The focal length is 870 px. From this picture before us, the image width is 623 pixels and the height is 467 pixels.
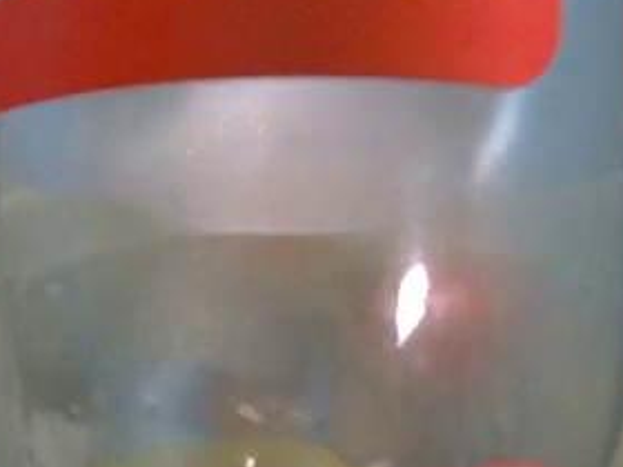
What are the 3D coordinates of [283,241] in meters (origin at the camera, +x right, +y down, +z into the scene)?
(-0.002, 0.001, 0.057)

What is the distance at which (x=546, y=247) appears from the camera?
0.06 m

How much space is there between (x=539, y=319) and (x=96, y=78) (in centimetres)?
3.5

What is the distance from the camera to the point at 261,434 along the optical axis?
0.182 feet

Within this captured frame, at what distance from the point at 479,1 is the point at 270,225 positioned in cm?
2.0

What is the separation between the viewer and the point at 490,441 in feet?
0.20

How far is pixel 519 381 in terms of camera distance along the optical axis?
0.06 metres

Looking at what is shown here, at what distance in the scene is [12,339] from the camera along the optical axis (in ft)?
0.21

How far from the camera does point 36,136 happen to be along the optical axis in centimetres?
6.1

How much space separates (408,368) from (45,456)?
1.06 inches

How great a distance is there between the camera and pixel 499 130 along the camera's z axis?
0.197ft

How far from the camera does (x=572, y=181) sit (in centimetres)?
6.4

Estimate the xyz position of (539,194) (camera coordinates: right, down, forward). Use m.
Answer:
(0.016, -0.003, 0.062)

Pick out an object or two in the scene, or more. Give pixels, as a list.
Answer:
- clear red-labelled plastic bottle [305,303]

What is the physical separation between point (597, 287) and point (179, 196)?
0.105ft
